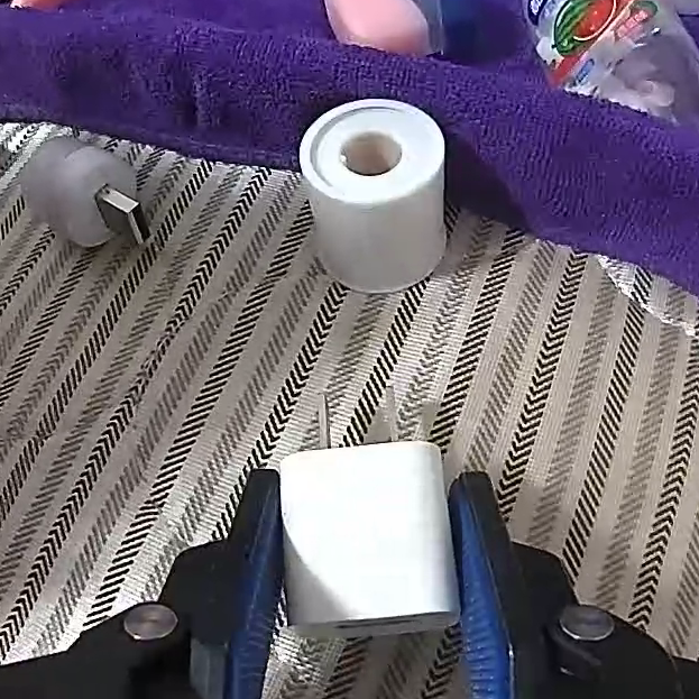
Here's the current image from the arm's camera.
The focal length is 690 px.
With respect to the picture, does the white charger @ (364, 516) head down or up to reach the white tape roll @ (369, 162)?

Up

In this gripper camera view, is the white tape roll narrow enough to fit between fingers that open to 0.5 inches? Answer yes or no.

No

